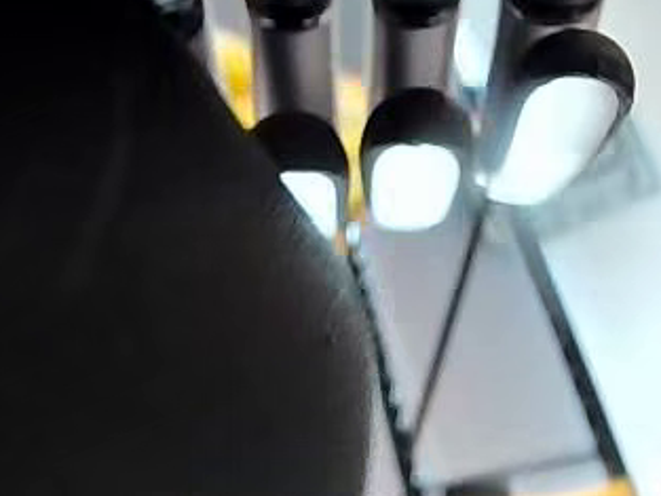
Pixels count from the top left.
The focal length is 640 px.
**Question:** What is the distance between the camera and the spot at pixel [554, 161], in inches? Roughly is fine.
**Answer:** Estimated at 5 in.

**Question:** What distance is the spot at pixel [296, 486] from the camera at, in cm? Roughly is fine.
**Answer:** The spot at pixel [296, 486] sits about 7 cm away.

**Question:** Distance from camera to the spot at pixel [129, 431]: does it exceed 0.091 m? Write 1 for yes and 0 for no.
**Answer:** 0

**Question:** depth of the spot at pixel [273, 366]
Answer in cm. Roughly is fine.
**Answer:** It's roughly 6 cm from the lens.

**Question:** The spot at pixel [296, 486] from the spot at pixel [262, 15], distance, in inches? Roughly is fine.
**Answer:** 3 in or so.

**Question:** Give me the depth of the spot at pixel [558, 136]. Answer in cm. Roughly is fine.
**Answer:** It's roughly 12 cm from the lens.

